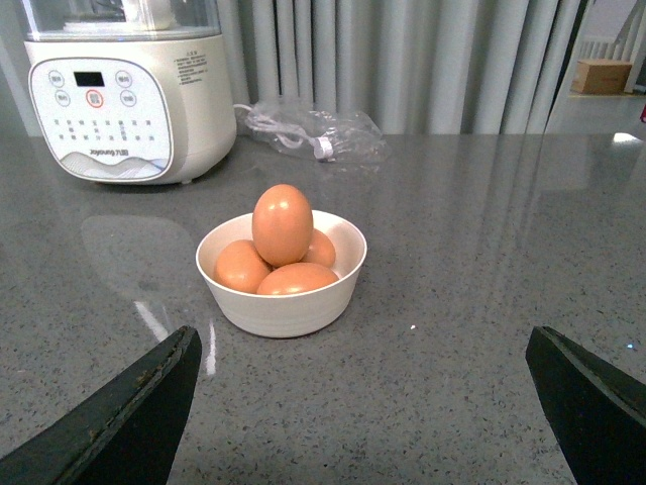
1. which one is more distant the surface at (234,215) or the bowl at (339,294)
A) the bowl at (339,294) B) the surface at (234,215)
B
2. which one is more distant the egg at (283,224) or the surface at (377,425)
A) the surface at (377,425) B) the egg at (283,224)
B
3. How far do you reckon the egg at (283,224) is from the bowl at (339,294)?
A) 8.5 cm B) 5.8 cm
B
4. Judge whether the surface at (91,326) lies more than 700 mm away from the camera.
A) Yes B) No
B
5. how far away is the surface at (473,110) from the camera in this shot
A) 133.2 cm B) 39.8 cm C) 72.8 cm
C
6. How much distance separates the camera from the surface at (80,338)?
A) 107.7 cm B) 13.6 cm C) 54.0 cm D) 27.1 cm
D
